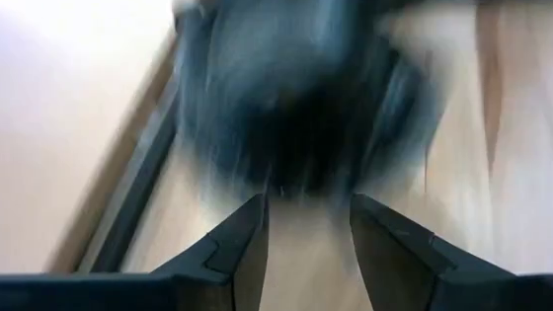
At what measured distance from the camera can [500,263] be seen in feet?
0.690

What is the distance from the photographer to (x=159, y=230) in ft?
0.956

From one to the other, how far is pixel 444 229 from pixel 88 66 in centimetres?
46.6

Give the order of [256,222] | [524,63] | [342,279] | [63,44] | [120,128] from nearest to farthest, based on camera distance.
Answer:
[256,222], [342,279], [524,63], [120,128], [63,44]

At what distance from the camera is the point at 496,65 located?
282mm

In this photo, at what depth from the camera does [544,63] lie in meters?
0.271

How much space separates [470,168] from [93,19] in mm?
551

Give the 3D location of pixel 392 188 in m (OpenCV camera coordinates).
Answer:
(0.087, 0.024, 0.238)

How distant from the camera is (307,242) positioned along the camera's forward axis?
223 millimetres

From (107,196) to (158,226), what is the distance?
0.244ft

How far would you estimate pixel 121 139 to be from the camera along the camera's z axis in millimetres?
358

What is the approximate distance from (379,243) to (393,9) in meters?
0.330

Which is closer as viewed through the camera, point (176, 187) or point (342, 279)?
point (342, 279)

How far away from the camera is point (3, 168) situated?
37.9 centimetres

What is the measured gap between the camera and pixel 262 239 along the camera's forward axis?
0.087 m

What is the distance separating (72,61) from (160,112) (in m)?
0.211

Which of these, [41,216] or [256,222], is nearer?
[256,222]

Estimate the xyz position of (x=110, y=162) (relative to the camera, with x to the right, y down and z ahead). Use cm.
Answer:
(-17.9, 0.7, 34.6)

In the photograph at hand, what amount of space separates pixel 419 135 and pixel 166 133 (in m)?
0.242

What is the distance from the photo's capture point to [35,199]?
34.2 cm

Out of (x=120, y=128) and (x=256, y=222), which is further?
(x=120, y=128)

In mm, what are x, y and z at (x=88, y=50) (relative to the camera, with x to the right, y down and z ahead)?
(-269, -150, 456)

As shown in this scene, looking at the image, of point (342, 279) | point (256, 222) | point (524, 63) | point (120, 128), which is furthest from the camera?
point (120, 128)
